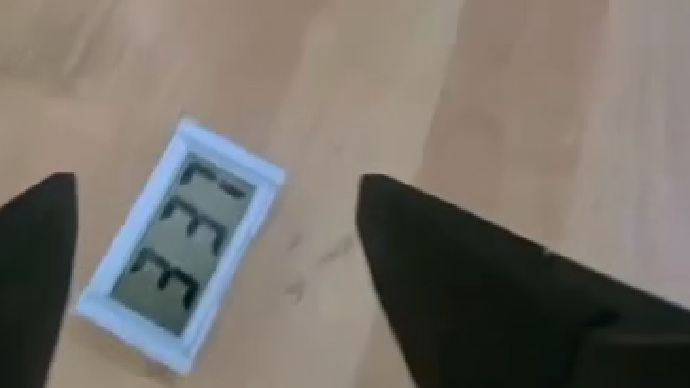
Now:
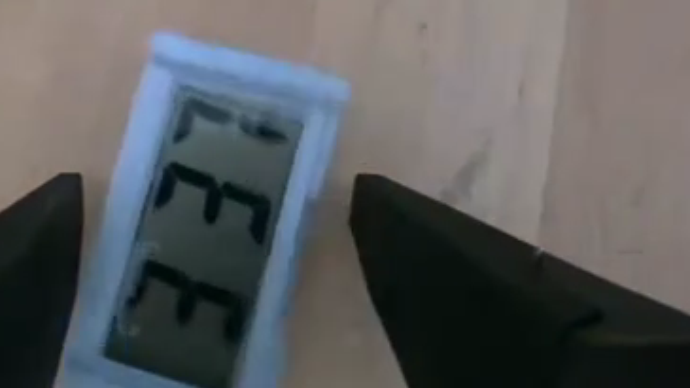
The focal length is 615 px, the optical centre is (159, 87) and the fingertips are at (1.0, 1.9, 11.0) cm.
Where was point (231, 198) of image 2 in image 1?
[205, 224]
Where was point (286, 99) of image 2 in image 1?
[249, 174]
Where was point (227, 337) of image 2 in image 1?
[184, 304]
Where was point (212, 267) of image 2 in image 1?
[185, 261]
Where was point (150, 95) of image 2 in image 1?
[172, 154]
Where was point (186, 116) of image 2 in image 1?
[189, 171]
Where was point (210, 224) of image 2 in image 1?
[189, 236]
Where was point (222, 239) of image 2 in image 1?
[194, 246]
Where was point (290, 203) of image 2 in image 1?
[238, 231]
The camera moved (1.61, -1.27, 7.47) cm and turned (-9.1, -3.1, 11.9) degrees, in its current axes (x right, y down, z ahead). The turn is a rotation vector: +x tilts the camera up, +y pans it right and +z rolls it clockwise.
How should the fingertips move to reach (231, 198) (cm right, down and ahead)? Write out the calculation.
In image 1: (205, 224)
Lens distortion: small
With the camera's turn undone = (205, 224) rotated by (9.1, 3.1, -11.9) degrees = (254, 110)
Shift in y = 110 − 198 = -88 px
Pixels from centre = 110 − 87 = 23 px
Depth = (focal length × move down − pixels from centre × move ahead) / shift = (615 × (-1.27) − 23 × 7.47) / (-88) = (-781.05 − 171.81) / (-88) = -952.86 / (-88) = 10.8 cm
Right of the camera = (x − centre x) × depth / focal length = (231 − 159) × 10.8 / 615 = 1.3 cm
Down from the camera = (y − centre y) × depth / focal length = (198 − 87) × 10.8 / 615 = 1.9 cm
From the fingertips = (right, down, depth) − fingertips = (1.3, 1.9, 10.8) − (1.0, 1.9, 11.0) = (0.3, 0.0, -0.2) cm
Would the fingertips close on that exact spot? yes
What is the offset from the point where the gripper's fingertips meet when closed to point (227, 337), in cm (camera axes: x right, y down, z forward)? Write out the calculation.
In image 1: (184, 304)
Lens distortion: small
With the camera's turn undone = (184, 304) rotated by (9.1, 3.1, -11.9) degrees = (248, 188)
Shift in y = 188 − 337 = -149 px
Pixels from centre = 188 − 87 = 101 px
Depth = (focal length × move down − pixels from centre × move ahead) / shift = (615 × (-1.27) − 101 × 7.47) / (-149) = (-781.05 − 754.47) / (-149) = -1535.52 / (-149) = 10.3 cm
Right of the camera = (x − centre x) × depth / focal length = (227 − 159) × 10.3 / 615 = 1.1 cm
Down from the camera = (y − centre y) × depth / focal length = (337 − 87) × 10.3 / 615 = 4.2 cm
From the fingertips = (right, down, depth) − fingertips = (1.1, 4.2, 10.3) − (1.0, 1.9, 11.0) = (0.1, 2.3, -0.7) cm
Would the fingertips close on that exact spot? no
